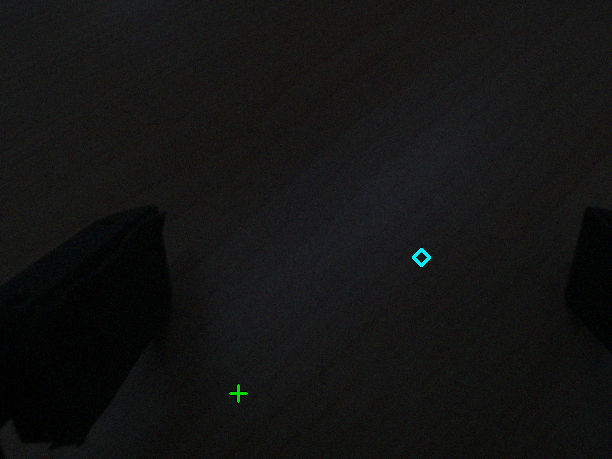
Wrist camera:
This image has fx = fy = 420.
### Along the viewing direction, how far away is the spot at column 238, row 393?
Roughly 9.1 centimetres from the viewpoint.

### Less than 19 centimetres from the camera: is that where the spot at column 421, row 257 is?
Yes.

